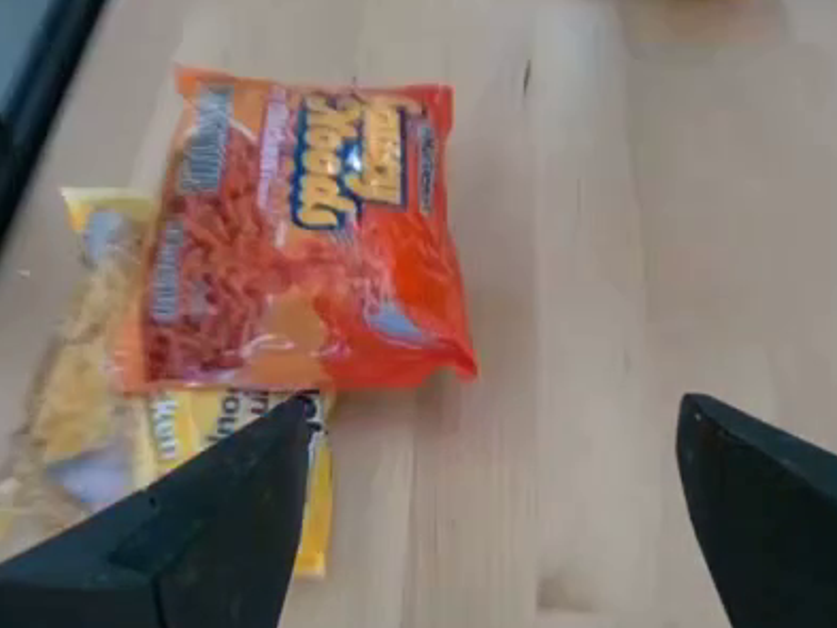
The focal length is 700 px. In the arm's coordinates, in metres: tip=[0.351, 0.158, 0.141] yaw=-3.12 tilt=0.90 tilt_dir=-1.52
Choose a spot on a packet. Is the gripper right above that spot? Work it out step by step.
Packet: pixel (301, 294)
Going straight down, the gripper lands at: (470, 601)
Error right in the image ≈ -0.056 m
Error up in the image ≈ 0.089 m
Image right, in the arm's axes = (cos(yaw), sin(yaw)) = (cos(-3.12), sin(-3.12)) = (-1.000, -0.022)
Image up, in the arm's axes = (-sin(yaw), cos(yaw)) = (0.022, -1.000)
Move = error right * image right + error up * image up = -0.056 * (-1.000, -0.022) + 0.089 * (0.022, -1.000) = (0.058, -0.088) m
Target = tip + move = (0.351, 0.158) + (0.058, -0.088) = (0.409, 0.070) m
Distance to move = sqrt(0.058^2 + (-0.088)^2) = 0.105 m
Lined up (within 0.02 m)? 0.105 >= 0.02, so no
